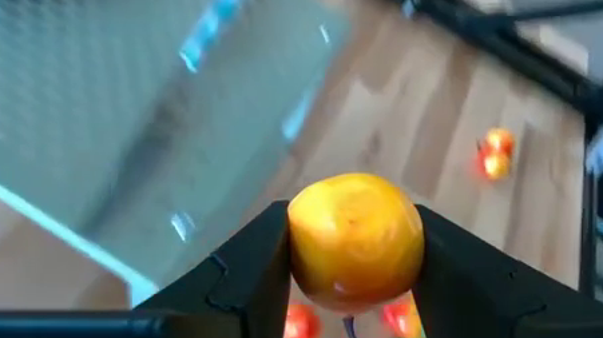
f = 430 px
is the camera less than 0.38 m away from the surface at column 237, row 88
yes
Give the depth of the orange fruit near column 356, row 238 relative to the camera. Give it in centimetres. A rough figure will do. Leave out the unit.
8
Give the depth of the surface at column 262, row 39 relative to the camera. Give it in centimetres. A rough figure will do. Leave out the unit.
28
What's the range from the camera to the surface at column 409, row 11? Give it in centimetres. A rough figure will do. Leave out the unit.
61
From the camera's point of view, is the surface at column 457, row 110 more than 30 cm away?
yes
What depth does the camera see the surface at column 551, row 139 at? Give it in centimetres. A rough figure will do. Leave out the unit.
57
